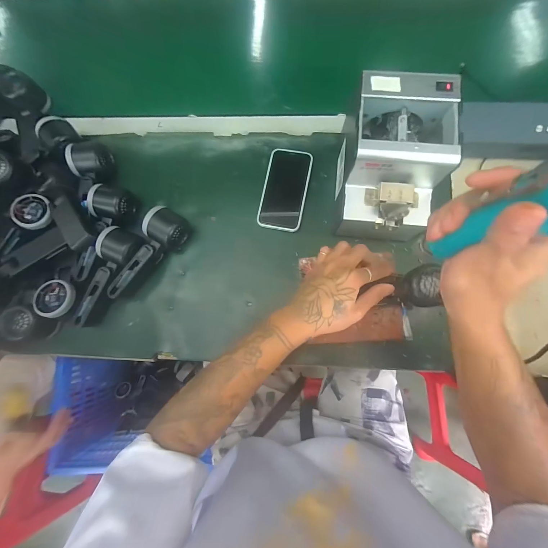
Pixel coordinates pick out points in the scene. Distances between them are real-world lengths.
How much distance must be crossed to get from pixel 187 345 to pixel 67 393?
0.642 meters

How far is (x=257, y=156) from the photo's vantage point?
48.1 centimetres

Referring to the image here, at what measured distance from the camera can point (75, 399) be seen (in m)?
0.821

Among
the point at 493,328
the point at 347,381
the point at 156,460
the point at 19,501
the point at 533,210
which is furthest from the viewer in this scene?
the point at 19,501

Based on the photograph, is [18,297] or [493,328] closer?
[493,328]

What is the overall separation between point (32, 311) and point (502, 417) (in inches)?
24.02

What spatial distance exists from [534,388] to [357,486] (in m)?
0.227

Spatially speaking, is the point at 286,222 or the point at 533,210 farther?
the point at 286,222

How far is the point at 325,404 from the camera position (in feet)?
1.880

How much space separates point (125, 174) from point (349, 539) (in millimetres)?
594

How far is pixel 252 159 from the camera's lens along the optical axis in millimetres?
480

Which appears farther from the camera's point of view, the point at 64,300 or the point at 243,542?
the point at 64,300

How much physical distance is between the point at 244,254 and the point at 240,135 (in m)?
0.216

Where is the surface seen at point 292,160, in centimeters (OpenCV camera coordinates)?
(3.2, -20.0, 47.5)

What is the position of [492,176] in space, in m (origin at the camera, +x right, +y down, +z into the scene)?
(0.160, -0.072, 0.197)

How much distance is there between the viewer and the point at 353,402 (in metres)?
0.539

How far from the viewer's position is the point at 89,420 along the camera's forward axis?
0.877 m

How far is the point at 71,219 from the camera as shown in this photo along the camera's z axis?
405 millimetres

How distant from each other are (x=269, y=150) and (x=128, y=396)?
0.981 meters

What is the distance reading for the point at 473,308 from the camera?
238 mm

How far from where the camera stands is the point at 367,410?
0.527 meters

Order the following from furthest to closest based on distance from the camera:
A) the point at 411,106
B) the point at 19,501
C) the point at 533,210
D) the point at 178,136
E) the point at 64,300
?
the point at 19,501 > the point at 178,136 > the point at 64,300 > the point at 411,106 > the point at 533,210

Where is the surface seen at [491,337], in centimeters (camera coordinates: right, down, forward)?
(20.5, 6.0, 25.4)
